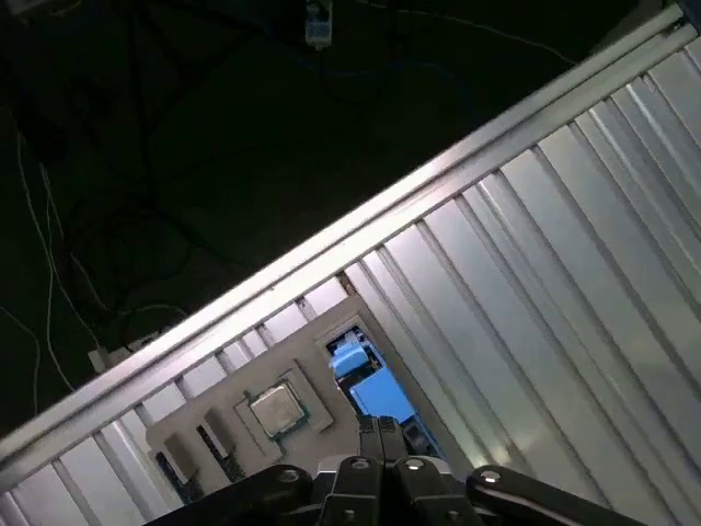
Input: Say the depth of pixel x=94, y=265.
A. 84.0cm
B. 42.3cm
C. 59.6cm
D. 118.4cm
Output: D
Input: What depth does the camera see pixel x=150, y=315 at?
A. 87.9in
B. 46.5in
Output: B
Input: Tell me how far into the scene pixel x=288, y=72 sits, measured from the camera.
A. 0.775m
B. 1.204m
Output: B
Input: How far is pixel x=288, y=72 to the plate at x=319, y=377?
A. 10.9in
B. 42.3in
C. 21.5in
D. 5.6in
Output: B
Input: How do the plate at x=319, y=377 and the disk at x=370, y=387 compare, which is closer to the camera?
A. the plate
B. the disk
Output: B
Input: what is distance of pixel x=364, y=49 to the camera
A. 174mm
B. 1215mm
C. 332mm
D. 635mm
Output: B
